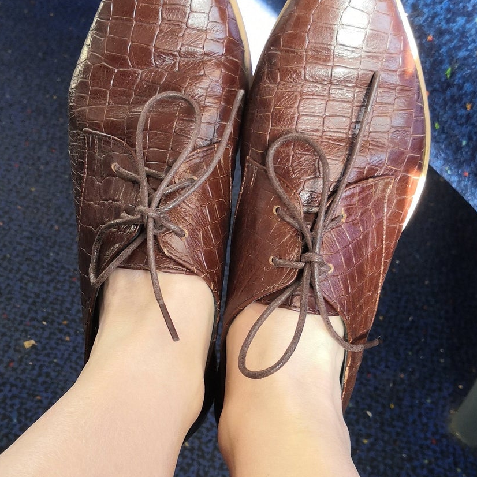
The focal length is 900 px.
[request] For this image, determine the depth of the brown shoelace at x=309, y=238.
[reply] About 41.9 cm from the camera.
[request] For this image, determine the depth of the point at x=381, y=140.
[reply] About 43.9 cm from the camera.
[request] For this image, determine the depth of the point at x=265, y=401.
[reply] About 38.1 cm from the camera.
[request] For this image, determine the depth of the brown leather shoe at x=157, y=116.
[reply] About 44.9 cm from the camera.
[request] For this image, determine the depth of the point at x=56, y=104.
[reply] About 58.5 cm from the camera.
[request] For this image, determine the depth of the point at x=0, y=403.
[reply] About 46.1 cm from the camera.
